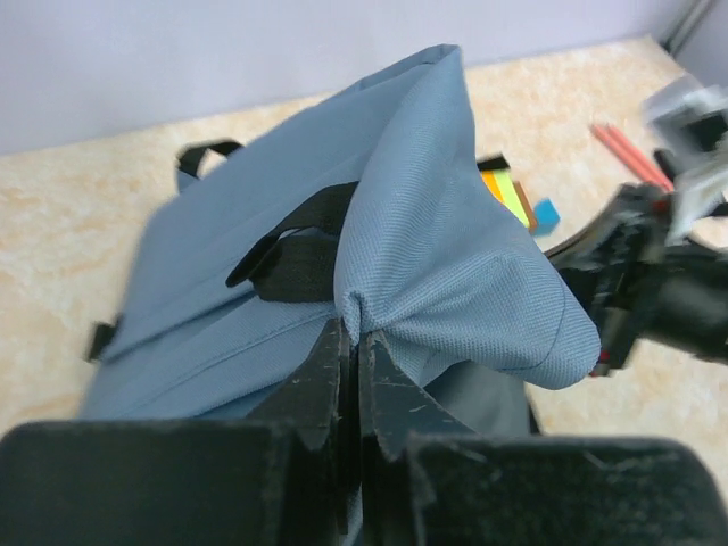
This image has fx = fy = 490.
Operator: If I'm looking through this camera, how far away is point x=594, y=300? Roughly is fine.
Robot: 0.27 meters.
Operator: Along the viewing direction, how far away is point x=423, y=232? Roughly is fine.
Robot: 0.15 meters.
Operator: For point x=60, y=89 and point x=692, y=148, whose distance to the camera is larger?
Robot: Point x=60, y=89.
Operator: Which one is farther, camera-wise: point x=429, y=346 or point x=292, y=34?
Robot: Point x=292, y=34.
